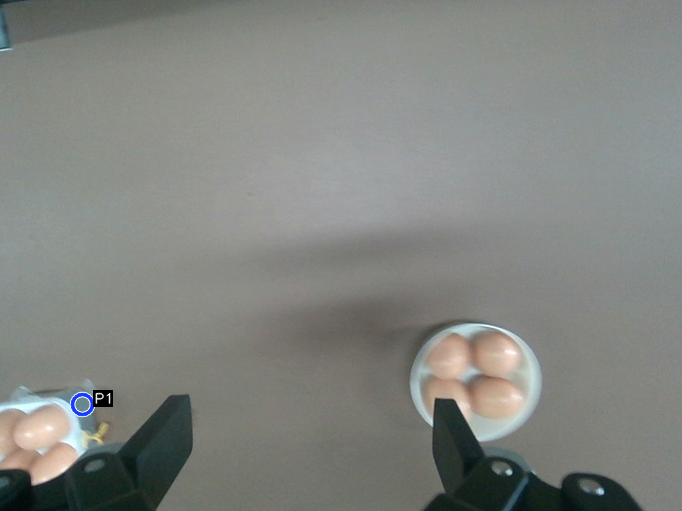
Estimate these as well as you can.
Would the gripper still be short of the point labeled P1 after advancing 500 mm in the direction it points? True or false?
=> false
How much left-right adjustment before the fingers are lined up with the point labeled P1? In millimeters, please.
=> left: 275
